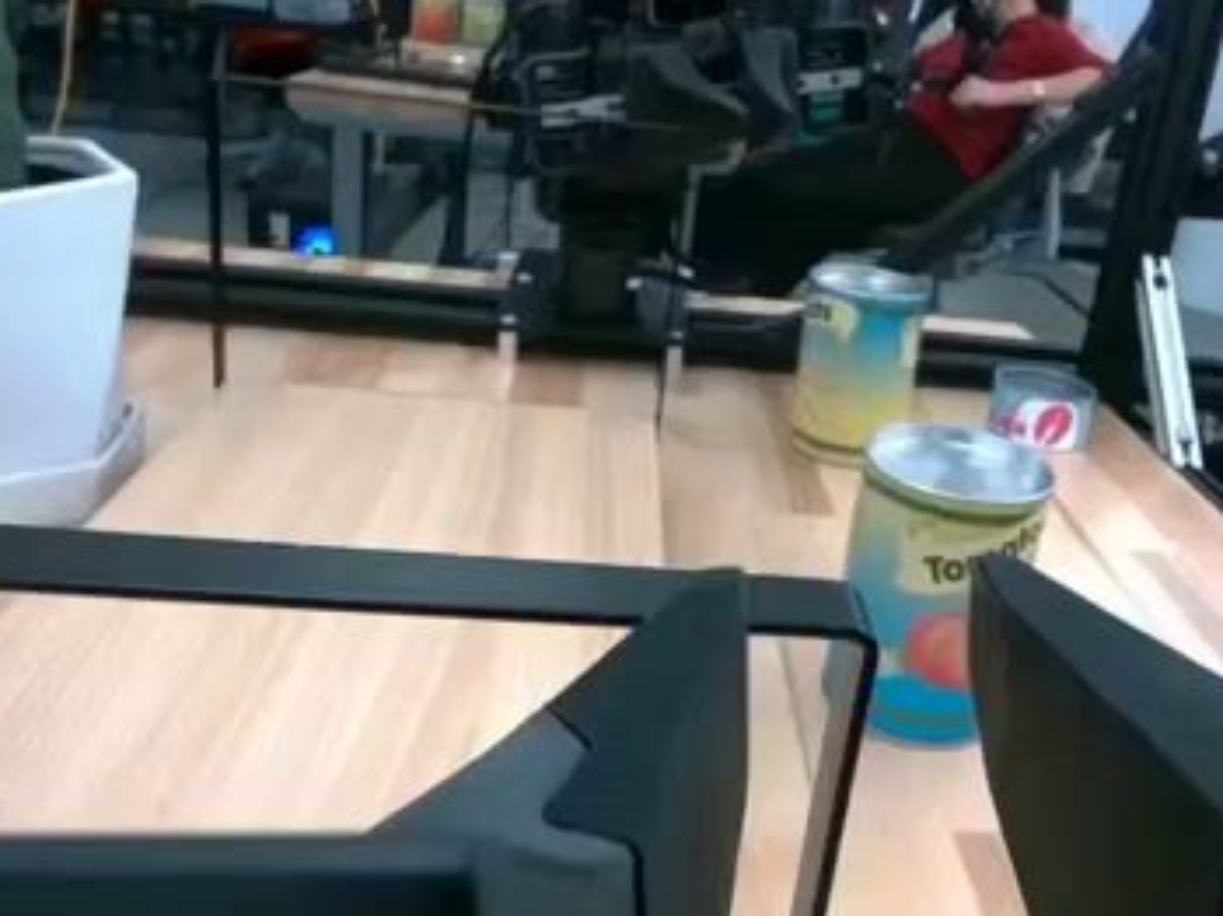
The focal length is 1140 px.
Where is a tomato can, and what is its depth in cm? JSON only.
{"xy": [959, 487], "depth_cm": 37.8}
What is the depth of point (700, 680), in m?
0.079
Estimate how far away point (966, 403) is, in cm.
77.1
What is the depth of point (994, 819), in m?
0.372
